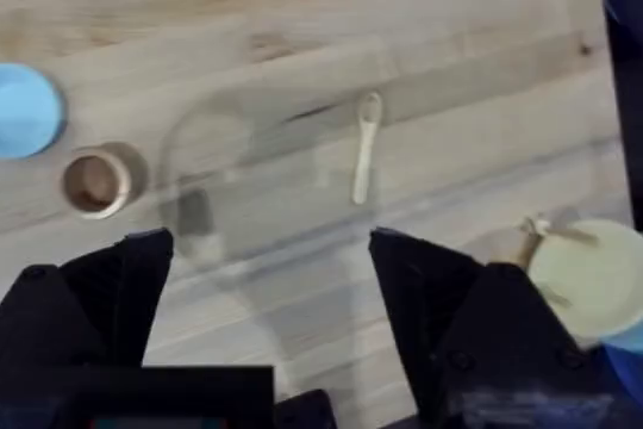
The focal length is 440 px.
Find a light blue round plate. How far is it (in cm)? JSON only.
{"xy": [12, 103], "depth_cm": 37.4}
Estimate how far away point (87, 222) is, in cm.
39.8
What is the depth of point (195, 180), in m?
0.411
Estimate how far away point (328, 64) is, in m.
0.421
